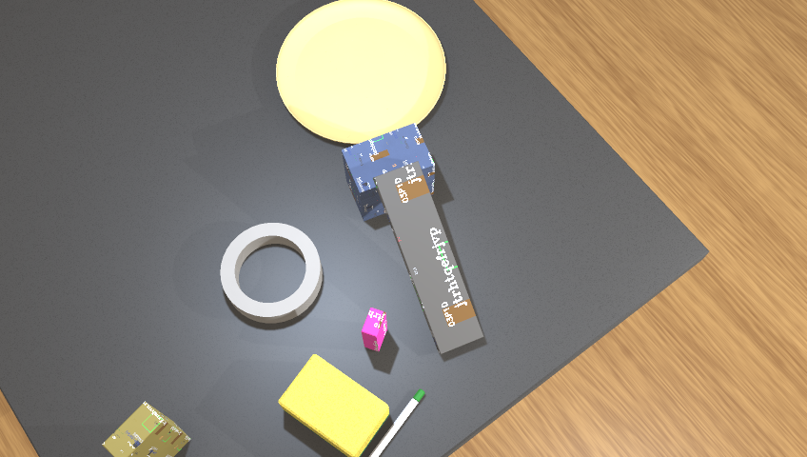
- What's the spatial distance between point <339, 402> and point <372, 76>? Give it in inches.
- 15.6 inches
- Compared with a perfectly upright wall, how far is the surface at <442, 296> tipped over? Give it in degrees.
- 66 degrees
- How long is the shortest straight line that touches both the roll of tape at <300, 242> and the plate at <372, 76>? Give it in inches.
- 4.6 inches
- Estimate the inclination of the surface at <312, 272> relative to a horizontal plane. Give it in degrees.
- 0 degrees
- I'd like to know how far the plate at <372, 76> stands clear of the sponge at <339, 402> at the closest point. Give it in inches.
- 9.9 inches
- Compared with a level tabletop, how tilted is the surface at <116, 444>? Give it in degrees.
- 0 degrees
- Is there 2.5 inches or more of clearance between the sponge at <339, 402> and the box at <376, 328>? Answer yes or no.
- no
